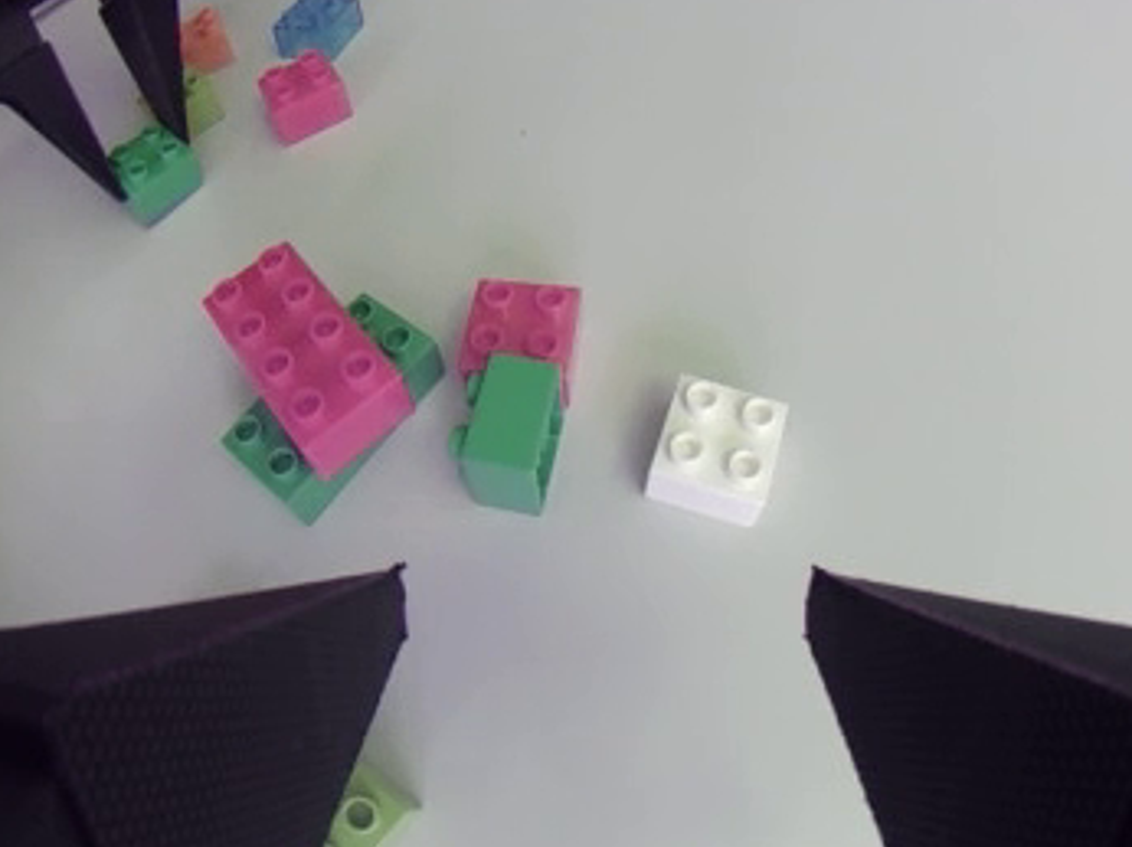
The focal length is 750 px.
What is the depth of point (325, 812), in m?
0.08
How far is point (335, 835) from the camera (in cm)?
14.3
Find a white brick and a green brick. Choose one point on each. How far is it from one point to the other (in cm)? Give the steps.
White brick: pixel (718, 452), depth ≈ 19.4 cm
Green brick: pixel (508, 433), depth ≈ 18.2 cm
Offset across the image ≈ 5.3 cm
Depth offset = 19.4 - 18.2 = 1.2 cm
Distance = √(offset across the image² + depth offset²) = √(5.3² + 1.2²) = 5.4 cm
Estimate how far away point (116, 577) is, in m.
0.19
